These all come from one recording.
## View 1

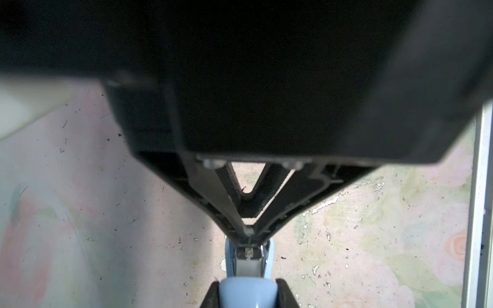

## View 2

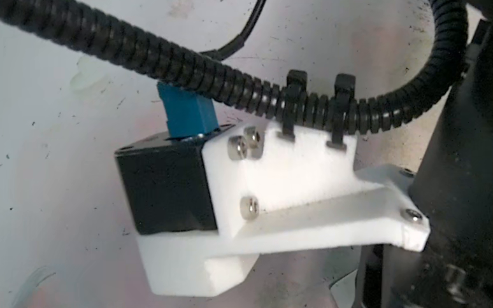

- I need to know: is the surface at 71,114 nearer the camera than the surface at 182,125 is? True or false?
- false
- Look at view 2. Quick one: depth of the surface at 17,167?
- Roughly 423 mm.
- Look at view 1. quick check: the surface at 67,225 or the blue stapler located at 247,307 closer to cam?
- The blue stapler located at 247,307 is nearer the lens.
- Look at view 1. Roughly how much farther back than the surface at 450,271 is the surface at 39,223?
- Close to 47 mm.
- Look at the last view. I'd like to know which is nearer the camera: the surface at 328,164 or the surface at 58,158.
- The surface at 328,164 sits closer.
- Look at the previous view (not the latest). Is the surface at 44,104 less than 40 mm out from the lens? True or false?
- false
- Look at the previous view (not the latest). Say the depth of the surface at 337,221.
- Estimated at 206 mm.
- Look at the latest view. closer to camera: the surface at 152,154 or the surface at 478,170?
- That's the surface at 478,170.
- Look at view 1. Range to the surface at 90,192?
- That's 235 mm.
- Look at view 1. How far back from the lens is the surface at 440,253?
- About 194 mm.
